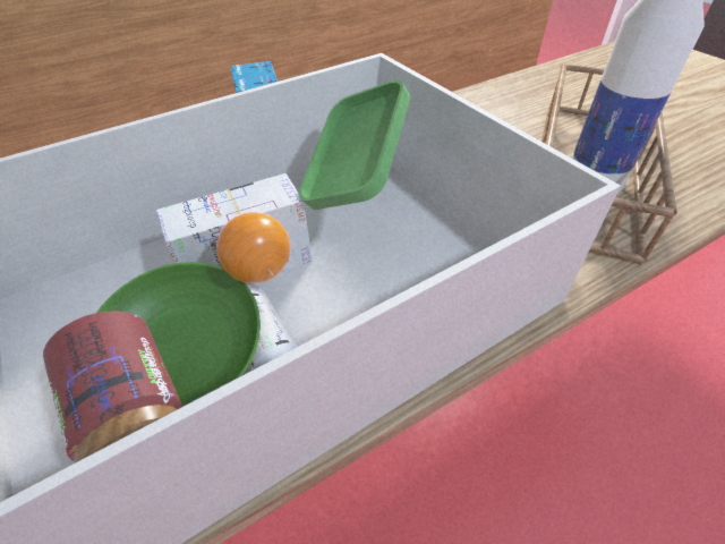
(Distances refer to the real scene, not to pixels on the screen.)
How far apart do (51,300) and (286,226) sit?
313 mm

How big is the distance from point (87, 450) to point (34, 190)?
35.2 cm

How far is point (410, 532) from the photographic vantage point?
3.439 feet

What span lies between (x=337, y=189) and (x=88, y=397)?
12.45 inches

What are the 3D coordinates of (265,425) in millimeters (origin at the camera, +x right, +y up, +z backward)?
(-72, -114, -325)

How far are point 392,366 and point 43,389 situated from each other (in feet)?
1.24

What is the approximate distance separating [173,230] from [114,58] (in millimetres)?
588

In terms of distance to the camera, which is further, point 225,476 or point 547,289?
point 547,289

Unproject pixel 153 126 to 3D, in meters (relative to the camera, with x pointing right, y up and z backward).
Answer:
(-0.252, 0.176, -0.530)

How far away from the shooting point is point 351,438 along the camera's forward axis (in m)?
0.43

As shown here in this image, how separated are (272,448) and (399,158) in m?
0.50

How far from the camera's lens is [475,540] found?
3.393ft

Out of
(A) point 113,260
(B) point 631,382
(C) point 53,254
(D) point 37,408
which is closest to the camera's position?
(D) point 37,408

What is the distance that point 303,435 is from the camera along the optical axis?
1.215ft

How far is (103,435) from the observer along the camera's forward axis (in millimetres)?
297

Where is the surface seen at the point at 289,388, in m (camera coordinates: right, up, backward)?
(-0.052, -0.082, -0.311)

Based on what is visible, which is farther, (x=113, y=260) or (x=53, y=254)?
(x=113, y=260)

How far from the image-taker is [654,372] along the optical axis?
132.5cm

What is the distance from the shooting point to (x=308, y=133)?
657mm

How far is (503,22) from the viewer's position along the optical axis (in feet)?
4.23

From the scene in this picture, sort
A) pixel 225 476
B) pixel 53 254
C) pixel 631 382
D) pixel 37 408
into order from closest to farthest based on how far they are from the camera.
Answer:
pixel 225 476 → pixel 37 408 → pixel 53 254 → pixel 631 382

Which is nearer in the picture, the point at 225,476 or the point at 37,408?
the point at 225,476

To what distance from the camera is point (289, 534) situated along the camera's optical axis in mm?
1050
